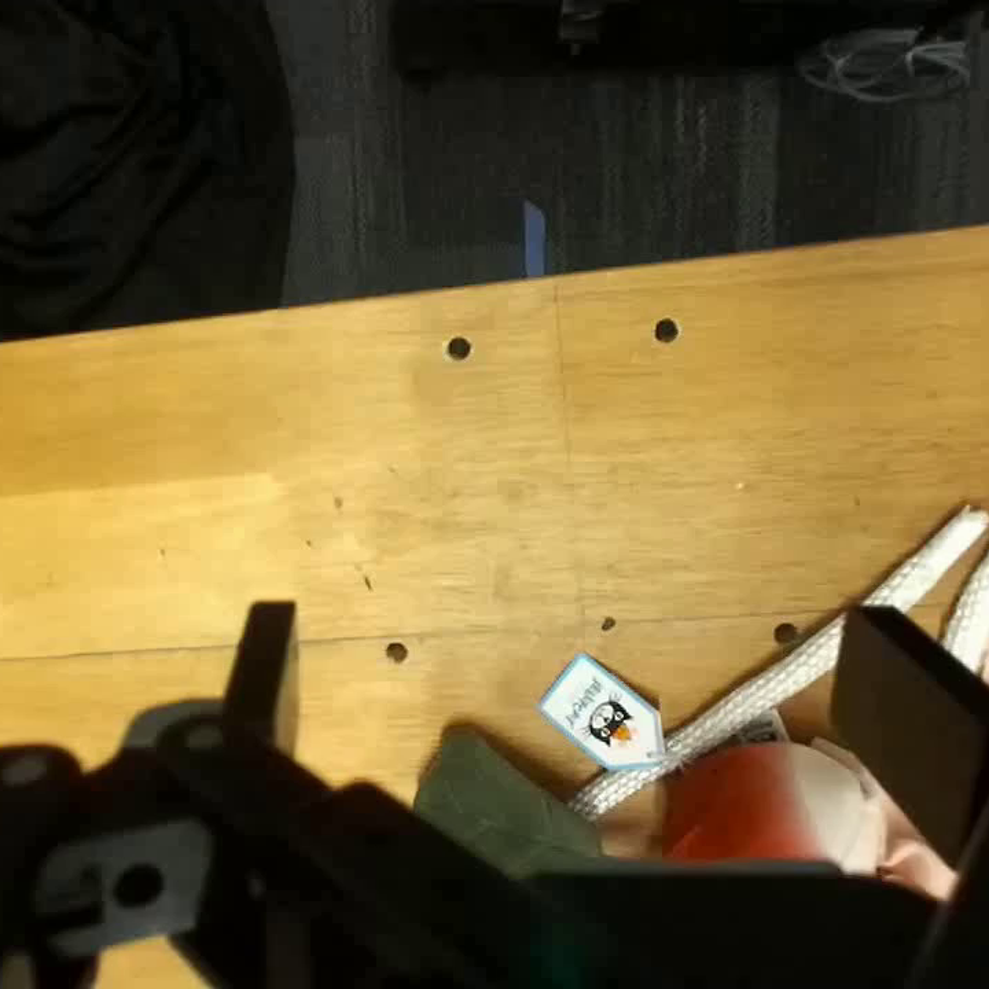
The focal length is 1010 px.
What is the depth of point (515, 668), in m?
0.428
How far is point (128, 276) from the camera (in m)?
1.172
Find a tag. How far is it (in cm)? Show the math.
Position in the image: (592, 709)
Edges: (557, 679), (657, 760)
Size in the image = sqrt((657 - 557)^2 + (760 - 679)^2) = 129 px
Physical size ≈ 5.2 cm
Depth = focal length * physical size / size in the image = 1010 * 5.2 / 129 = 40.7 cm
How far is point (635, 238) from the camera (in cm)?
109.7
